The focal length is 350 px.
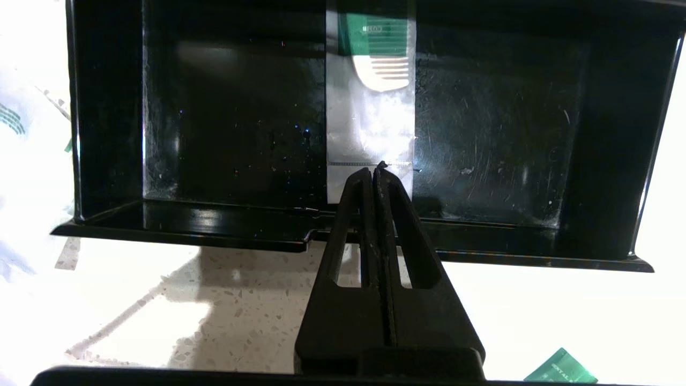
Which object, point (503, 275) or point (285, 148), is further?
point (503, 275)

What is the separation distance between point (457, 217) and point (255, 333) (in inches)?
4.63

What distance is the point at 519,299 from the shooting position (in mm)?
186

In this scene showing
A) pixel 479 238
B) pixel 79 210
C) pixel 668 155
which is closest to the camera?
pixel 79 210

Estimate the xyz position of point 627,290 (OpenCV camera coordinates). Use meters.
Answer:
(0.154, 0.052, 0.186)

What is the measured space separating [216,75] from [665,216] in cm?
23.4

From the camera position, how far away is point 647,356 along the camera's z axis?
19.1cm

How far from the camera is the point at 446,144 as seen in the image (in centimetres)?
15.7

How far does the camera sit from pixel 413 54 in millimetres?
147

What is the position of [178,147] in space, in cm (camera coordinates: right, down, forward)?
(-7.2, -2.1, 15.4)

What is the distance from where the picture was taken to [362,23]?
143 millimetres

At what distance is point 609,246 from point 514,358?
0.289 feet

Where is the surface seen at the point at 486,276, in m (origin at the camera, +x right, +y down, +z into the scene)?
(0.076, 0.043, 0.183)

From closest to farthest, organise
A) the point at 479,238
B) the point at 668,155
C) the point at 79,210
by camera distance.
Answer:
the point at 79,210
the point at 479,238
the point at 668,155

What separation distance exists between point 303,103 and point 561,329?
0.601ft

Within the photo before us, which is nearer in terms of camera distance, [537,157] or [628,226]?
[628,226]

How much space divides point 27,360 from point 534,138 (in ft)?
0.885

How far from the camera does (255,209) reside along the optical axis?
6.20 inches

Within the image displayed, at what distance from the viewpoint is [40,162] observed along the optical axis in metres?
0.158

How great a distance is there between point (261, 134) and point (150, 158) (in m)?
0.050

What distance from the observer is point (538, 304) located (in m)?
0.187

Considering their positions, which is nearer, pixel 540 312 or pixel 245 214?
pixel 245 214

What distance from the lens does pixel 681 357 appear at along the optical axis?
193 millimetres
